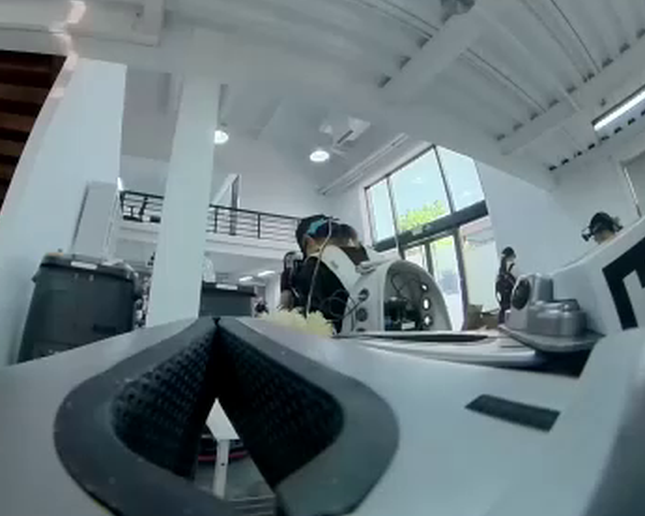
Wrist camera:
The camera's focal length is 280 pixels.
Operator: Which is nearer to us in this shot, point [229, 247] or point [156, 66]?
Robot: point [156, 66]
Operator: How far back from the lens is point [214, 286] in cm?
Robot: roughly 165 centimeters
Operator: Tell me the distance between the camera and point [247, 305]. Use cm.
Robot: roughly 176 centimeters
Operator: Figure out whether point [182, 212] or point [331, 19] is nearer the camera.
Robot: point [182, 212]
Operator: I'd like the distance from the camera to point [66, 43]. Use cm.
Robot: roughly 98 centimeters
